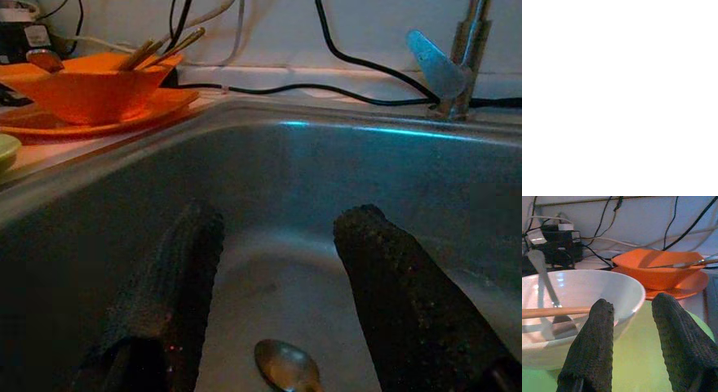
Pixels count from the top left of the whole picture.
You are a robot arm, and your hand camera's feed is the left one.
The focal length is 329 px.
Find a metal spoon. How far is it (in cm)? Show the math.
Location: (286, 365)
Edge pixels: (256, 365), (316, 365)
Size in the image = 316 - 256 = 60 px
Actual size: about 5.4 cm
Depth = focal length * actual size / size in the image = 329 * 5.4 / 60 = 29.6 cm
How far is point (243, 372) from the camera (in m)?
0.286
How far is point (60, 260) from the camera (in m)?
0.223
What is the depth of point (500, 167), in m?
0.284
